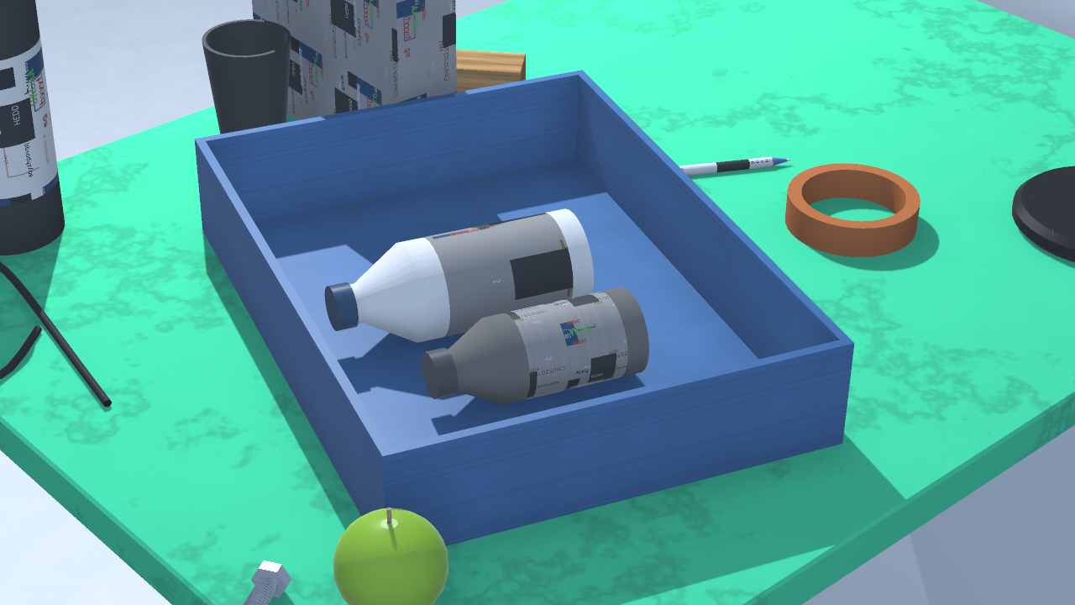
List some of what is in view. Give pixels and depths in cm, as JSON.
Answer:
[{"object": "pen", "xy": [731, 165], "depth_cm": 153.3}]

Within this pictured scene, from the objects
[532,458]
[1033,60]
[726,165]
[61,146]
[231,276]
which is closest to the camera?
[532,458]

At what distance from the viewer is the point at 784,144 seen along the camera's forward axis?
1.577 m

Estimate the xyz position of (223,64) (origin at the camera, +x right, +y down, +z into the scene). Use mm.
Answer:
(-232, -176, 1479)

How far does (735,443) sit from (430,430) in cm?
19.0

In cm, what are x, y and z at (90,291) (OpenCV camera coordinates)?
(-30.8, -0.7, 138.1)

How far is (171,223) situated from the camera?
1.461 m

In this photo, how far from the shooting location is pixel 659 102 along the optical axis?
163.4 cm

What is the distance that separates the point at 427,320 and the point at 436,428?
0.082 metres

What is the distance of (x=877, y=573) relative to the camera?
2200 mm

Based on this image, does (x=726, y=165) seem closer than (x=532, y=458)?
No

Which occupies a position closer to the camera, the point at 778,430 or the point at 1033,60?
the point at 778,430

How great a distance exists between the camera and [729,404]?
3.901 feet

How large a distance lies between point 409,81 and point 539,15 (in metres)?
0.337

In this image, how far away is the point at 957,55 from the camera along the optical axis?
171.6 cm

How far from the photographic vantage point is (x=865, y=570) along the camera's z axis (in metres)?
2.213

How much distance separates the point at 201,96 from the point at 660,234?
2.206 m

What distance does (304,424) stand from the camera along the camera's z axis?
125.4 cm
